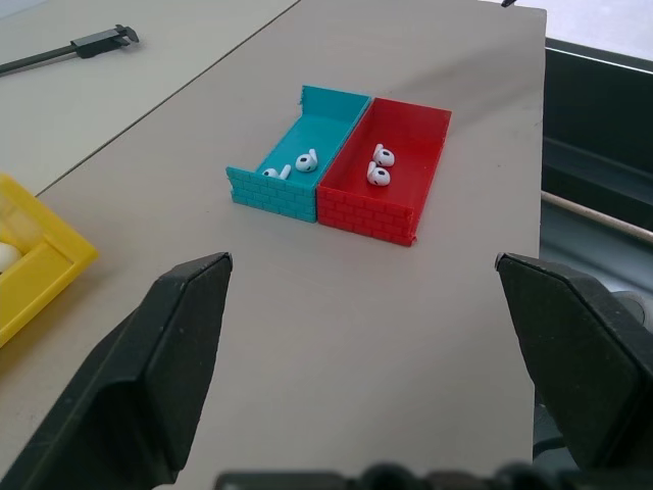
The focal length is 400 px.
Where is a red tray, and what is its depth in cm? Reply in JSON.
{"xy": [357, 206], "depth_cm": 27.2}
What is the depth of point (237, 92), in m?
0.44
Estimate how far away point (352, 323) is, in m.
0.24
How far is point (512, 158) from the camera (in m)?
0.35
